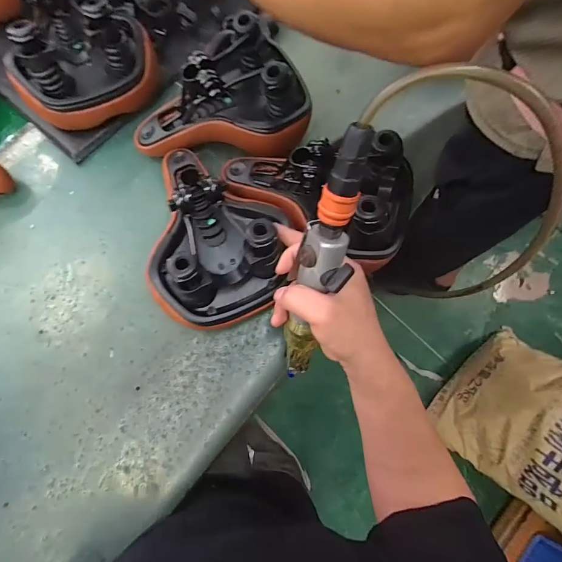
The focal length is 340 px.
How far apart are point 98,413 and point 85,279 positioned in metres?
0.179

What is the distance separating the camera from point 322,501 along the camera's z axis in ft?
3.609

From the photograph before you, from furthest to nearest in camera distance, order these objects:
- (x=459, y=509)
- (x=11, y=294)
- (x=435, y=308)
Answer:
(x=435, y=308), (x=11, y=294), (x=459, y=509)

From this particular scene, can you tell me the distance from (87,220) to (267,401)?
2.967ft

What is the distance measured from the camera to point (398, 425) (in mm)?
333

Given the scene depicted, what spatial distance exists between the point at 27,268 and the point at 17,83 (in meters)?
0.246

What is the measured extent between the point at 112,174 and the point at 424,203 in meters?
0.475

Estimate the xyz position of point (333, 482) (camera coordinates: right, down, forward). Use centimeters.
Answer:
(15.7, 62.5, 108.6)

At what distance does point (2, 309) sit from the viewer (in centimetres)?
43.4

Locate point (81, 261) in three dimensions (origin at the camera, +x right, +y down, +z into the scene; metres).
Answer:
(-0.283, -0.028, 0.459)

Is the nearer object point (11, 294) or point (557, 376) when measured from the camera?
point (11, 294)

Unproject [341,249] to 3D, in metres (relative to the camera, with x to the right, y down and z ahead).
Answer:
(0.050, -0.027, 0.295)

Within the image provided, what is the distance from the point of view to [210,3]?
52.3cm

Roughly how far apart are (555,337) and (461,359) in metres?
0.400

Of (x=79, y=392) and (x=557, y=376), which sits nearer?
(x=79, y=392)

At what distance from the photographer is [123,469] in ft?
1.332

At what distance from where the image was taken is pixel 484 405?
1040mm

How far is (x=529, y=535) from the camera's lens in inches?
40.32

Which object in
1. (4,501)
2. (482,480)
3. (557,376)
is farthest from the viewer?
(482,480)

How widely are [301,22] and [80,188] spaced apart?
40.1cm

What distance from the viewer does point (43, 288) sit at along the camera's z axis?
44.5 cm

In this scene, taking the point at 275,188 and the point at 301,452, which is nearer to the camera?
the point at 275,188

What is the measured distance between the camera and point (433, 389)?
3.990ft
